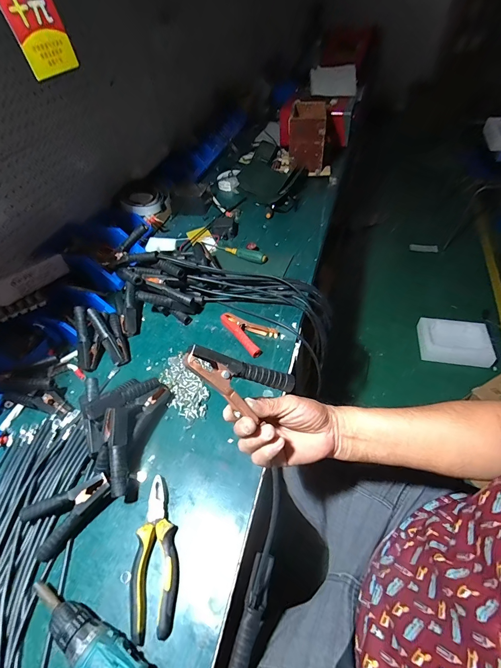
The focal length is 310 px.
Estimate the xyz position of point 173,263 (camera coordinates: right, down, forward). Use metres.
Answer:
(-0.185, -0.171, 0.755)

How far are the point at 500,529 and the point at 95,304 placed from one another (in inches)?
31.43

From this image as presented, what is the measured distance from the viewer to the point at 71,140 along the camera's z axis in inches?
34.91

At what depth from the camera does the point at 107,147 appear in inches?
40.14

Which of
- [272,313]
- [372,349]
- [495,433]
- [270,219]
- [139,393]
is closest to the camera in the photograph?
[495,433]

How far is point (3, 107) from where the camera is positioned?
2.288 feet

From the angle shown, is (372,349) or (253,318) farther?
(372,349)

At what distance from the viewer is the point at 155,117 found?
44.34 inches

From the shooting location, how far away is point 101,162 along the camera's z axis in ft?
3.327

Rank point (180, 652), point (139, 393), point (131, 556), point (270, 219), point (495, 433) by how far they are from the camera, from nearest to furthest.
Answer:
1. point (495, 433)
2. point (180, 652)
3. point (131, 556)
4. point (139, 393)
5. point (270, 219)

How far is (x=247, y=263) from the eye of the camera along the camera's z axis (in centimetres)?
88.6

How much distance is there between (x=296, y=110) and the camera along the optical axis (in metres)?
1.164

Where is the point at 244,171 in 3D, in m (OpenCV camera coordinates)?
(-0.025, -0.662, 1.273)

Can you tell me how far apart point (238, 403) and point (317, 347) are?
510 millimetres

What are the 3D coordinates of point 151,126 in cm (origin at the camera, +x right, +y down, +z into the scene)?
(-35.8, -75.1, 112.9)

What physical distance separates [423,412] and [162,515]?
16.27 inches

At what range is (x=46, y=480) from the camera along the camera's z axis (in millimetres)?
540

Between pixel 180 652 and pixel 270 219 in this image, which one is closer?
pixel 180 652

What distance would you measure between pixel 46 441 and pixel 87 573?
0.785 ft

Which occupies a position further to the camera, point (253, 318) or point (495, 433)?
point (253, 318)

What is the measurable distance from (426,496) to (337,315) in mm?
1281

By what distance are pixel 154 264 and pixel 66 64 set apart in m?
0.377

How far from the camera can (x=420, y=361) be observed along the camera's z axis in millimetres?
1537
